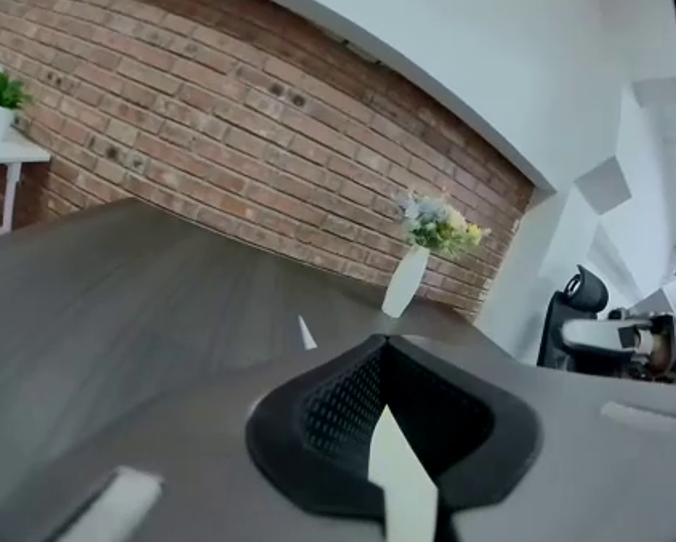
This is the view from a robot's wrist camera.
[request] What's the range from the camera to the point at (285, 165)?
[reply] 64.7 centimetres
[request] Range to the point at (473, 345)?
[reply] 65.2 centimetres
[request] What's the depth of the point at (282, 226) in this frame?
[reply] 71.1 centimetres
